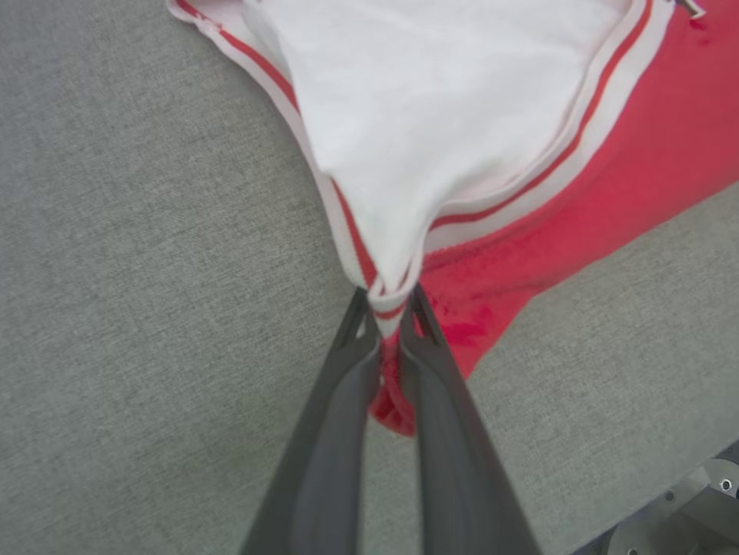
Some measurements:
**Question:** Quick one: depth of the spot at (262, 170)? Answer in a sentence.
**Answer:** The depth of the spot at (262, 170) is 13.7 cm.

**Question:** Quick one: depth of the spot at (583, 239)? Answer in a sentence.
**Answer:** The depth of the spot at (583, 239) is 13.1 cm.

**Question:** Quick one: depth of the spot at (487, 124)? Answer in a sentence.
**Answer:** The depth of the spot at (487, 124) is 11.3 cm.

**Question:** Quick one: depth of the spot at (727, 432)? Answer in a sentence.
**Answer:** The depth of the spot at (727, 432) is 15.8 cm.

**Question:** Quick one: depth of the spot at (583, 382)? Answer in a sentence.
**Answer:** The depth of the spot at (583, 382) is 14.7 cm.

